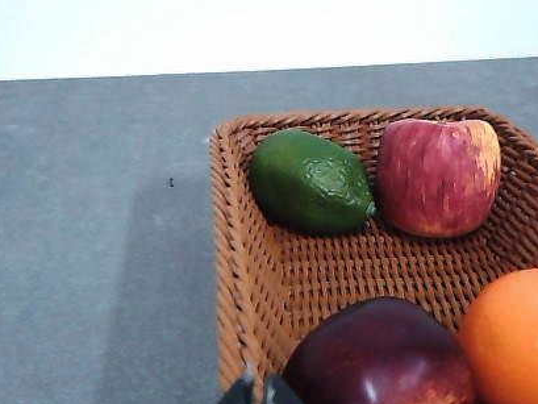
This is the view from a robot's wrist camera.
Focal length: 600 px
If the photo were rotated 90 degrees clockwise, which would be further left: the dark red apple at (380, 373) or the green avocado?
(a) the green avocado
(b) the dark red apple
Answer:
b
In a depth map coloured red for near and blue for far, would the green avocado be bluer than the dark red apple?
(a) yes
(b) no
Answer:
a
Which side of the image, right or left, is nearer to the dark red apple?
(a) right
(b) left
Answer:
a
